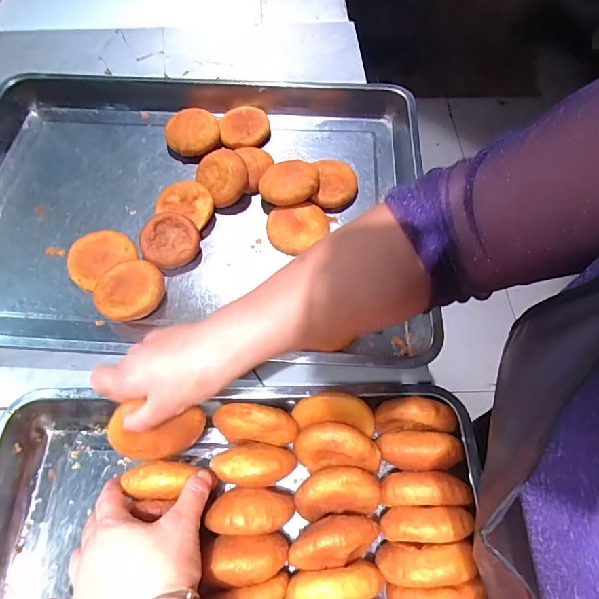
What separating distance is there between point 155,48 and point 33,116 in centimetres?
26.5

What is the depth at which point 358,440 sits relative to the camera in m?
0.39

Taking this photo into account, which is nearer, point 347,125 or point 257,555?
point 257,555

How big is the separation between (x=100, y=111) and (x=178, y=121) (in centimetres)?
16.7

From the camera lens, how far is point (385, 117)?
689 millimetres

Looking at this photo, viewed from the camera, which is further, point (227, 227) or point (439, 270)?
point (227, 227)

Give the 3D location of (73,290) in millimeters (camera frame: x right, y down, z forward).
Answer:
(-303, -12, 537)

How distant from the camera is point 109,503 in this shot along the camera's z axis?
1.096 ft

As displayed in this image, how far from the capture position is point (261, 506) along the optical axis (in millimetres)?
359

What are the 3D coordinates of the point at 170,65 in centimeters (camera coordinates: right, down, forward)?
(-24.6, -44.8, 76.9)

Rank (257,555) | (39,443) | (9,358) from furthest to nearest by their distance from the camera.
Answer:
(9,358) → (39,443) → (257,555)

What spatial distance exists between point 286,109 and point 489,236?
20.70 inches

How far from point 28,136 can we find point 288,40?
0.52 m

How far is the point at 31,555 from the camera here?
1.314ft

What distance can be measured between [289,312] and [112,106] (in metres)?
0.59

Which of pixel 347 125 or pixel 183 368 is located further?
pixel 347 125

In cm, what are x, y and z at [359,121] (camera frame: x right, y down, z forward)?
(10.3, -30.6, 69.0)

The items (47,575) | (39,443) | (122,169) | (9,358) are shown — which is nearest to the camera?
(47,575)

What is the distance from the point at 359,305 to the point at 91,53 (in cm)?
79.6

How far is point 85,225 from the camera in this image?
592mm

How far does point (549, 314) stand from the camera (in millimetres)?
230

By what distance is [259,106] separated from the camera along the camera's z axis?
687 mm

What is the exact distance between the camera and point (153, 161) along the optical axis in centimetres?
64.7
